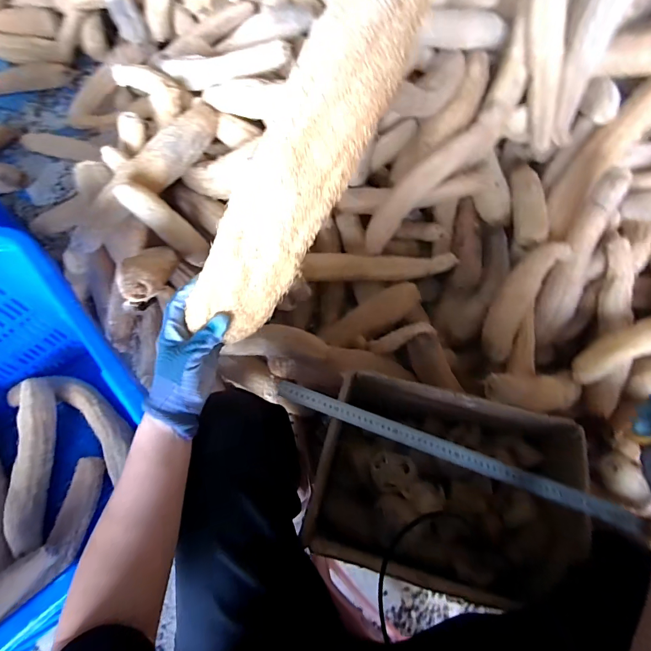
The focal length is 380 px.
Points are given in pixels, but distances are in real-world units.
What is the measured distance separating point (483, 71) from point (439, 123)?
0.164 meters

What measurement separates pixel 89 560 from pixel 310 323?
0.731 m

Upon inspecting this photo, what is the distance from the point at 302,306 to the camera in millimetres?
976

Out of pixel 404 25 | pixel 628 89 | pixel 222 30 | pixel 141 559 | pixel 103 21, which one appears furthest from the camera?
pixel 103 21

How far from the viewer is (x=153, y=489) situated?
0.378m

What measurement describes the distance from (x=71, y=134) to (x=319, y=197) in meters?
1.331

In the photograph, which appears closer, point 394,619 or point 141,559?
point 141,559

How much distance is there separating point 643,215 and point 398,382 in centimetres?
77.6

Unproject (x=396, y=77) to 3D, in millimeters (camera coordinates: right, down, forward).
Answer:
(62, -215, 328)

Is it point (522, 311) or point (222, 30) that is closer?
point (522, 311)

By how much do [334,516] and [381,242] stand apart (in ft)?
1.978

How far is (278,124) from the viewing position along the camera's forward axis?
13.02 inches

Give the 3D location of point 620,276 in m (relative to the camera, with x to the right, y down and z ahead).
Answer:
(0.655, -0.108, 0.841)

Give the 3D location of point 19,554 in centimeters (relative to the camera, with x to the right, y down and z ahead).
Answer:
(-58.2, 43.5, 72.1)

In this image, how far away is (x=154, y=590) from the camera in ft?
1.204

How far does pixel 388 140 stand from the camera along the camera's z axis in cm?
98.5

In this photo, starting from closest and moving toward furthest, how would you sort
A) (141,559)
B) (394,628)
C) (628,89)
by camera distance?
(141,559) → (394,628) → (628,89)

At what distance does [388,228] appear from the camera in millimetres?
889

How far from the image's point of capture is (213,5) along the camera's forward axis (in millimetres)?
1158

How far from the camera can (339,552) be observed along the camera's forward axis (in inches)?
21.16

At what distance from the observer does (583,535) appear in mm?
552

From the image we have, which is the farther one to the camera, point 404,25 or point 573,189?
point 573,189

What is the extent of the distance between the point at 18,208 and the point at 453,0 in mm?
1278
